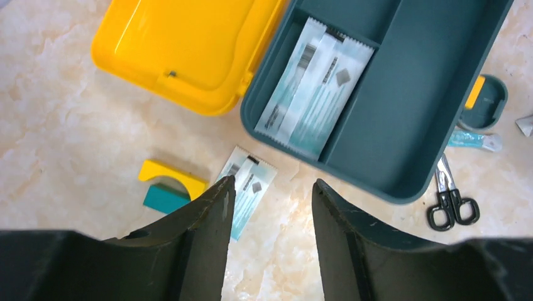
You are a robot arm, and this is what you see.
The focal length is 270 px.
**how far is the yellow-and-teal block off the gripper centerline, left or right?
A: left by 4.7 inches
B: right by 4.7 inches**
A: left by 4.7 inches

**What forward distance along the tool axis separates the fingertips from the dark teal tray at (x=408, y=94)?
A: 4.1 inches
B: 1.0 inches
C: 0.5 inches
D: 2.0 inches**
A: 4.1 inches

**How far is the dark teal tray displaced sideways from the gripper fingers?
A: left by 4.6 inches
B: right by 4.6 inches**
B: right by 4.6 inches

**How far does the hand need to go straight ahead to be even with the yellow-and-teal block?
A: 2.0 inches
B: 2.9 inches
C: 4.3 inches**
B: 2.9 inches

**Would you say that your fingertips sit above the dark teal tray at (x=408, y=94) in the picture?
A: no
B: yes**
A: no

